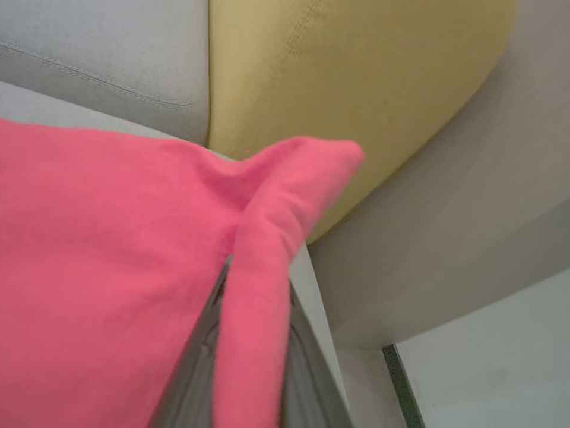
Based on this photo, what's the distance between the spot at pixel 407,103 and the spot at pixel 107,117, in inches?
14.9 in.
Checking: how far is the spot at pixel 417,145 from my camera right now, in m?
0.487 m.
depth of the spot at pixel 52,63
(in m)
0.340 m.
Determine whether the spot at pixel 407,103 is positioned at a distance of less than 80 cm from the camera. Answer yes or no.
Yes.
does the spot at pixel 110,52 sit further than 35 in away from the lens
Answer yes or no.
No.
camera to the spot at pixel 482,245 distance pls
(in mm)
421 mm.
